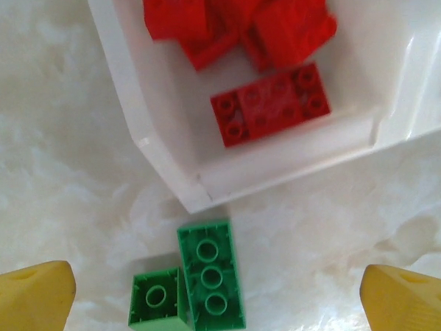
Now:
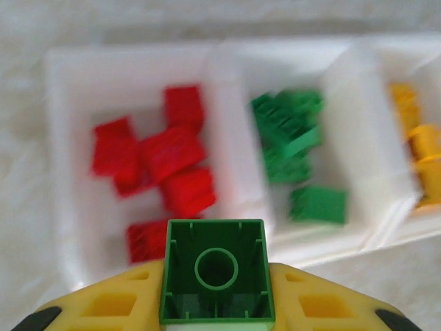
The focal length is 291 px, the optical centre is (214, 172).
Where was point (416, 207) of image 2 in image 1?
out of view
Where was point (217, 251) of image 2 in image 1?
moved
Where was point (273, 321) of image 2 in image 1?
on the gripper
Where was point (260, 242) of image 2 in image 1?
on the gripper
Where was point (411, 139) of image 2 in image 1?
out of view
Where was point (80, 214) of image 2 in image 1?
[144, 72]
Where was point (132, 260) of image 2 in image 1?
[228, 142]
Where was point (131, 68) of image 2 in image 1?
out of view
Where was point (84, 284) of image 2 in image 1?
[169, 161]
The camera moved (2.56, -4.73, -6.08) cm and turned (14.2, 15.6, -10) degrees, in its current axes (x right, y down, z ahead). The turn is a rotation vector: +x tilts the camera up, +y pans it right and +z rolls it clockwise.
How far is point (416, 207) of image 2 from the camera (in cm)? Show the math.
Match in image 1: out of view, so can't triangulate
Depth ≈ 27.5 cm
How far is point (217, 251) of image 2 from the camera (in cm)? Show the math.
Match in image 1: it moved, so can't triangulate
Depth ≈ 9.3 cm
